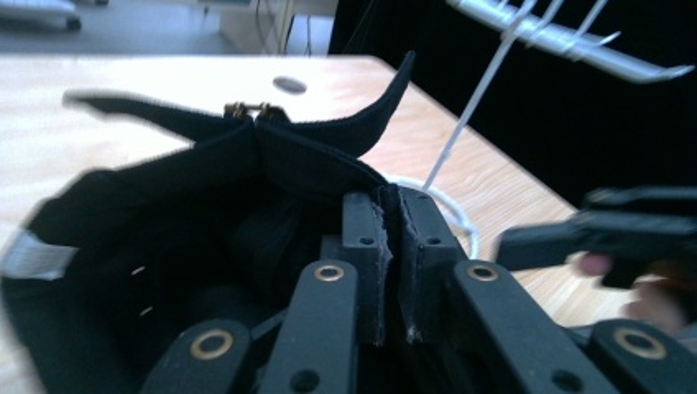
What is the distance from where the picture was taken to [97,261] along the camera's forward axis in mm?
127

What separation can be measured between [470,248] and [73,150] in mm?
376

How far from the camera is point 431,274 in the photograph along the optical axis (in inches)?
3.06

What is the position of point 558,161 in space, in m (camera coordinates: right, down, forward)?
(0.619, -0.106, 1.049)

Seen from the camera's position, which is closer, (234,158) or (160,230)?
(234,158)

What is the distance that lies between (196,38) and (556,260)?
1956mm

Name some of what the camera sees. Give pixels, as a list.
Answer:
- small brass-coloured buckle (247, 107)

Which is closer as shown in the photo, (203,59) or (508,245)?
(508,245)

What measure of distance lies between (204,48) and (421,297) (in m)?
1.905

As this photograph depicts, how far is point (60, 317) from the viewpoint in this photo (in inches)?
4.50

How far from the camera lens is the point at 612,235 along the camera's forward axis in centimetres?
16.8

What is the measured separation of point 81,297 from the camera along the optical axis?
12.2 centimetres

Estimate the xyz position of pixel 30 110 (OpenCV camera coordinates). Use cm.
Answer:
(-28.8, -7.8, 32.0)

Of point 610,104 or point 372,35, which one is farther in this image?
point 372,35

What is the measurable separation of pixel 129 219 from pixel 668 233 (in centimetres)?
22.5

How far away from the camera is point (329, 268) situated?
0.071 metres

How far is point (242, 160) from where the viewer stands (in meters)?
0.108

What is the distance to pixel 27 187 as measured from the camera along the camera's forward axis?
262mm
